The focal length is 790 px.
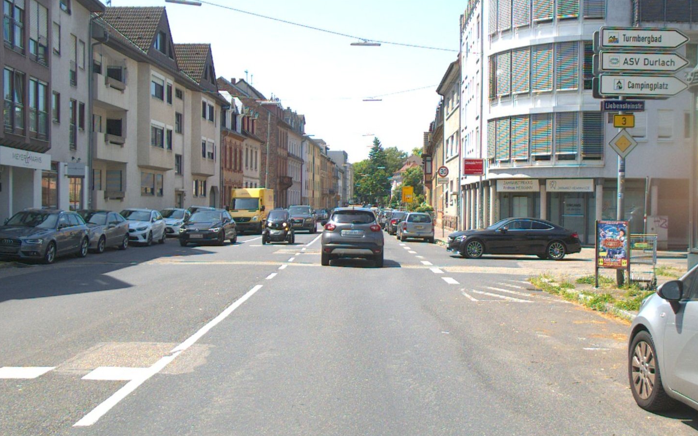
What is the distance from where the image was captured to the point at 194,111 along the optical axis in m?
57.5

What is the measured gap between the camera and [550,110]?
32.7 m

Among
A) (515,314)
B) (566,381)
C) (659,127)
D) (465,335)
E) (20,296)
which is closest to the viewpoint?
(566,381)

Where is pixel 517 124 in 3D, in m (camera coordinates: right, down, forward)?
(7.25, -3.83, 33.69)

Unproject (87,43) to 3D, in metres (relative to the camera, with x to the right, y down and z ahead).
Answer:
(-12.66, -8.08, 38.36)

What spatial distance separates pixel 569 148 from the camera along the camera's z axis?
106ft

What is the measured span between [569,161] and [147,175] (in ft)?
86.2

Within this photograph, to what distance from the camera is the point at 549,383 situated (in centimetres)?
709

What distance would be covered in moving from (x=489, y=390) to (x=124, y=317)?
19.1 feet

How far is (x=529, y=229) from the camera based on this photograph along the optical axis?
27.0 meters

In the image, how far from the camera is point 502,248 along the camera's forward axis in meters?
26.8

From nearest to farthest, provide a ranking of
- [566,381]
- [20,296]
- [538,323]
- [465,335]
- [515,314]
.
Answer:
[566,381] < [465,335] < [538,323] < [515,314] < [20,296]

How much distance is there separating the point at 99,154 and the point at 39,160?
8780 millimetres

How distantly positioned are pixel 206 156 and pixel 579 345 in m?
52.4

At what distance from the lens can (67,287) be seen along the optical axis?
1503cm

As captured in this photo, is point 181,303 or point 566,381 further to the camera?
point 181,303

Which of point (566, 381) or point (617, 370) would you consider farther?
point (617, 370)

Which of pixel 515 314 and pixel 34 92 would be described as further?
pixel 34 92

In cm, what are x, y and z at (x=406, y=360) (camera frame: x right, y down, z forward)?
(59, 139, 800)

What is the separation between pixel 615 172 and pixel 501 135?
5.17 metres

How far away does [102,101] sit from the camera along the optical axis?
131 feet

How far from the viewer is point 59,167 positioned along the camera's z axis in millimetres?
34631

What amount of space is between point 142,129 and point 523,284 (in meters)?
33.8
